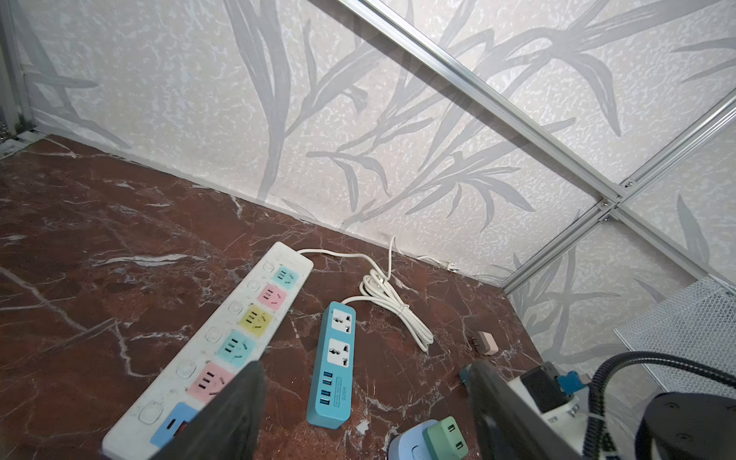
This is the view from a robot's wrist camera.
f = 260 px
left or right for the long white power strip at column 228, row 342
left
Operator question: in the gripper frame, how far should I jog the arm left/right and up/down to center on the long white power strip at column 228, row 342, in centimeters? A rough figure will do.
17 to the left, 17 down
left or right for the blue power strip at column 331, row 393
left
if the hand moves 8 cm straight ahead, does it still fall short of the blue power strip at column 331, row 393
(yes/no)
Yes
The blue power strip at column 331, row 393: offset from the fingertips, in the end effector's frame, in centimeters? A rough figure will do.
4 to the left, 24 down, 15 forward
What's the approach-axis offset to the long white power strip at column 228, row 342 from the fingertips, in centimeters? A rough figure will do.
17
